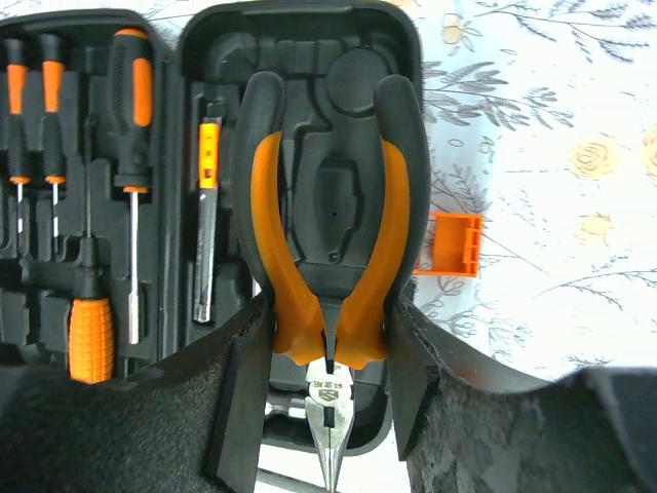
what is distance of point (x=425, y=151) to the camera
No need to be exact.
Its depth is about 11 centimetres.
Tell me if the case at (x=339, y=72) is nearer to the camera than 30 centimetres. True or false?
True.
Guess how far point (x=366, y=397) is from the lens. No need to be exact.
23 centimetres from the camera.
